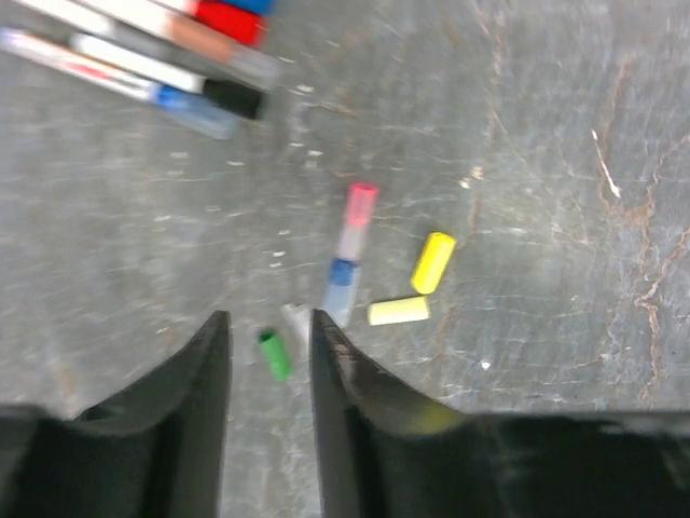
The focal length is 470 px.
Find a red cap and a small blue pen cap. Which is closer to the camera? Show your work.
Red cap: pixel (240, 26), depth ≈ 21.1 cm
Small blue pen cap: pixel (190, 108), depth ≈ 23.6 cm
Depths: 21.1 < 23.6
Closer: red cap
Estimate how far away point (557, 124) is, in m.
0.205
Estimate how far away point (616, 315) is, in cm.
23.2
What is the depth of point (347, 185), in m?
0.239
